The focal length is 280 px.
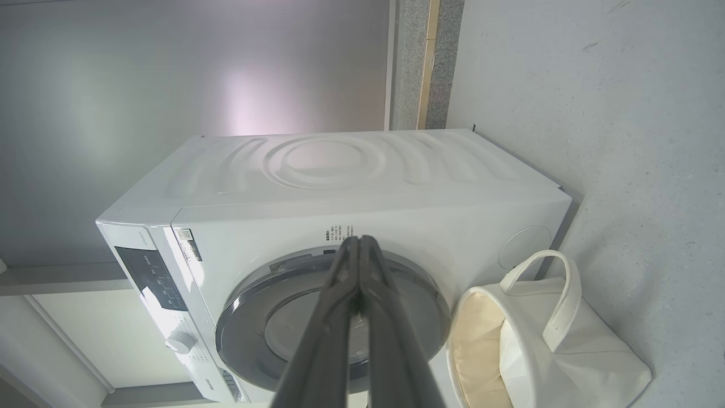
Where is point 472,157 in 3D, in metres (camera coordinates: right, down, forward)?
(0.258, -0.101, 0.635)

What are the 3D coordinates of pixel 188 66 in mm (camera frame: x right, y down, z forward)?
(-691, -549, 1114)

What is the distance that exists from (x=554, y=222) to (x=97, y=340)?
2151 mm

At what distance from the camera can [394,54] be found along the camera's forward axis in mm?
1126

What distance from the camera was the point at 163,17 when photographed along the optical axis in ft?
3.371

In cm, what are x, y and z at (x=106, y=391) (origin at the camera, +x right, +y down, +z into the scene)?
(-156.8, 117.7, 164.3)

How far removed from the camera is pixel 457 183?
53.0 cm

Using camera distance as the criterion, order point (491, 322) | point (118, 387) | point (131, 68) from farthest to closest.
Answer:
point (118, 387), point (131, 68), point (491, 322)

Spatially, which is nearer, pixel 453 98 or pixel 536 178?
pixel 536 178

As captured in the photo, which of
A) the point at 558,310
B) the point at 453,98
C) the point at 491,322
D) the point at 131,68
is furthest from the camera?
the point at 131,68

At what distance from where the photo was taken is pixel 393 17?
42.89 inches

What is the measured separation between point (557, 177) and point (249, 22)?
117.2 cm

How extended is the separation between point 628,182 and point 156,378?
235.3 centimetres

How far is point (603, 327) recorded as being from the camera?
1.411ft

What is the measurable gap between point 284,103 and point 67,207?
3.906 feet

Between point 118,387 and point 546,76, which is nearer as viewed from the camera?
point 546,76

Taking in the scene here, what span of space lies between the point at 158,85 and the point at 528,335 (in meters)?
1.461

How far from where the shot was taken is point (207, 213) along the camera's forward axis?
0.449m

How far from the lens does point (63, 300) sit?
52.08 inches

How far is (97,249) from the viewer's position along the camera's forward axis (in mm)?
1424

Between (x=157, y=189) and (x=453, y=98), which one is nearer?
(x=157, y=189)

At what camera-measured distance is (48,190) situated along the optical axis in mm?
1264

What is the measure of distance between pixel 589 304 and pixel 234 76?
134.5 cm
